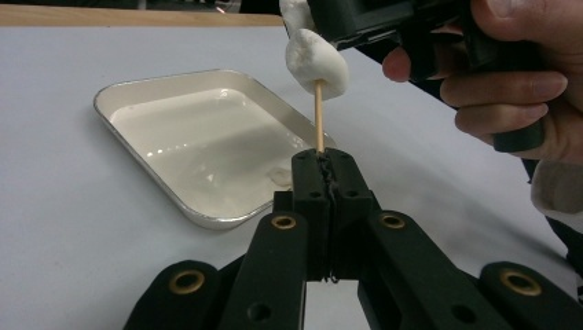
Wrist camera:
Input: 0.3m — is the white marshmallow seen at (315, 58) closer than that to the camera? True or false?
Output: True.
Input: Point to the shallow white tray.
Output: (172, 76)
